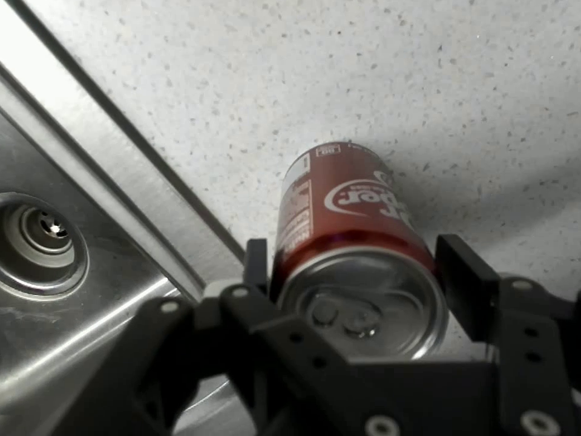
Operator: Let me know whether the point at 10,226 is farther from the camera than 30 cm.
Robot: Yes.
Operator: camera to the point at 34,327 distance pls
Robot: 44.3 cm.
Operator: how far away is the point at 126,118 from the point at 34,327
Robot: 33.2 cm.
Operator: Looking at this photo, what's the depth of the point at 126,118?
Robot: 21.7 cm.
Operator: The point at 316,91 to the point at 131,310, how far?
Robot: 28.9 cm.
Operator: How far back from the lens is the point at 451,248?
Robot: 15.2 cm.
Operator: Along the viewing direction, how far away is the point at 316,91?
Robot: 20.9 cm.
